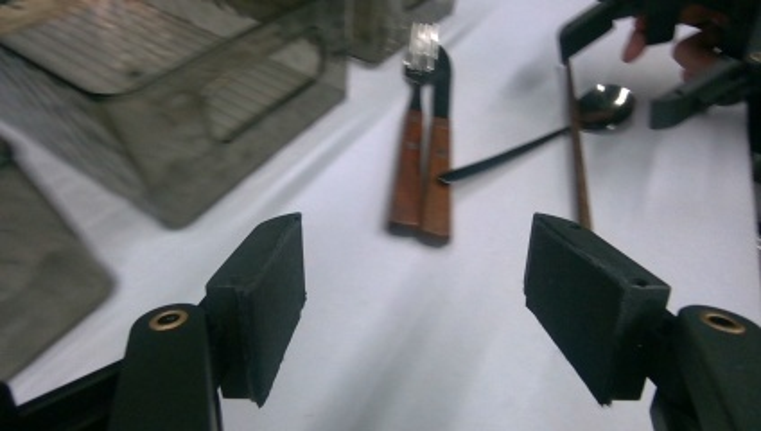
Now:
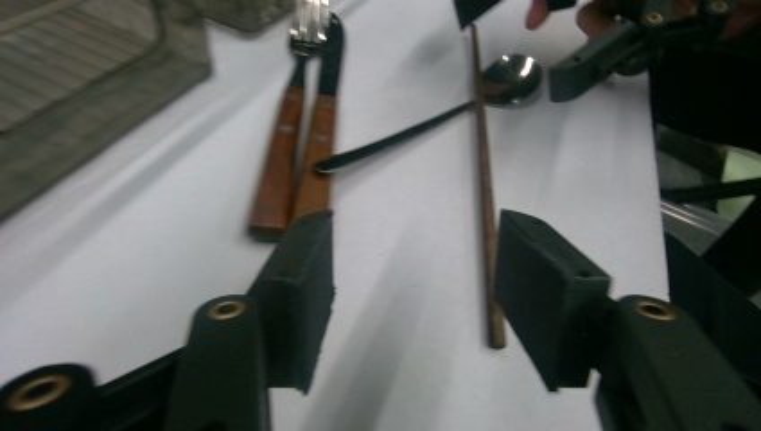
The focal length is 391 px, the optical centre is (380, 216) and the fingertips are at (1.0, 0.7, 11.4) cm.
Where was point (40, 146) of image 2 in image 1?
[231, 154]
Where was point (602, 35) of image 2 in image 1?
[704, 71]
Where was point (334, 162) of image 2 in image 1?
[452, 175]
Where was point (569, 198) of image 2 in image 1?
[662, 218]
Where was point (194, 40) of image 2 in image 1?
[339, 72]
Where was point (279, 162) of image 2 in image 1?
[408, 172]
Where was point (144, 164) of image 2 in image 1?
[301, 169]
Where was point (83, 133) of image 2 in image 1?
[259, 145]
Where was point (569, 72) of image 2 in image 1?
[672, 104]
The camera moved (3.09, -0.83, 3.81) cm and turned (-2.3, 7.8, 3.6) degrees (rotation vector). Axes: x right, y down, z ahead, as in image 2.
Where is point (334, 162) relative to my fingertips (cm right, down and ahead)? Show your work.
In image 1: (452, 175)
Lens distortion: small
Corrected for the turn = (452, 175) rotated by (2.3, -7.8, -3.6) degrees = (395, 157)
Shift in x = 395 - 334 = 61 px
Pixels from centre = 395 - 380 = 15 px
Depth = (focal length * move right - pixels from centre * move ahead) / shift = (391 * 3.09 - 15 * 3.81) / 61 = (1208.19 - 57.15) / 61 = 1151.04 / 61 = 18.9 cm
Right of the camera = (x - centre x) * depth / focal length = (334 - 380) * 18.9 / 391 = -2.2 cm
Down from the camera = (y - centre y) * depth / focal length = (162 - 216) * 18.9 / 391 = -2.6 cm
From the fingertips = (right, down, depth) - fingertips = (-2.2, -2.6, 18.9) - (1.0, 0.7, 11.4) = (-3.2, -3.3, 7.5) cm
Between the fingers? no
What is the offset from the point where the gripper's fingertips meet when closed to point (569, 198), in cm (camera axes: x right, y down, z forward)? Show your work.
In image 1: (662, 218)
Lens distortion: small, but the point shifts too little to triangulate reliably
Depth ~ 21.2 cm
Right of the camera = (x - centre x) * depth / focal length = (569 - 380) * 21.2 / 391 = 10.2 cm
Down from the camera = (y - centre y) * depth / focal length = (198 - 216) * 21.2 / 391 = -1.0 cm
From the fingertips = (right, down, depth) - fingertips = (10.2, -1.0, 21.2) - (1.0, 0.7, 11.4) = (9.2, -1.7, 9.8) cm
Between the fingers? no
